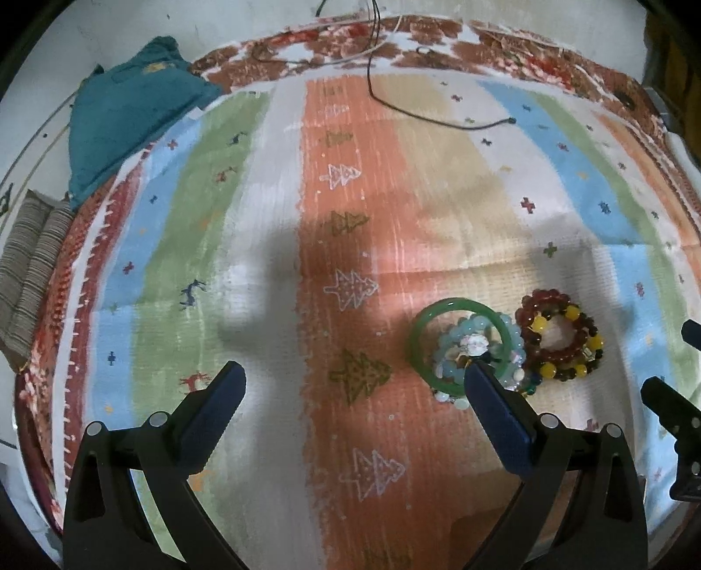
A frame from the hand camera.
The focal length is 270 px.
Estimate depth: the spot at column 254, row 397.
Answer: 0.173 m.
How far does the spot at column 431, row 328 lie from the point of view of this shot?
Answer: 0.189 m.
I need to know if the spot at column 226, row 83 is closer than 0.68 m to the camera. (yes/no)
Answer: Yes.
Depth of the spot at column 407, row 226 from the viewer?
Answer: 0.226 m.
how far away is the spot at column 516, row 325 from the camera in this shot
Answer: 0.183 m.
